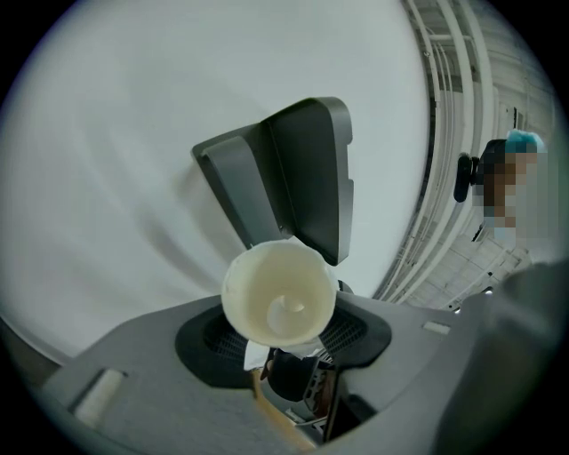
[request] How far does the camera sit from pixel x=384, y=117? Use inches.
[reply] 10.7 in
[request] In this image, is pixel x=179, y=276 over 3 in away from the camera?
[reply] yes
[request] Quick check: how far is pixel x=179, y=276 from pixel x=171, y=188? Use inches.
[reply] 5.2 in
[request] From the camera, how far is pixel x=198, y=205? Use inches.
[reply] 6.0 in
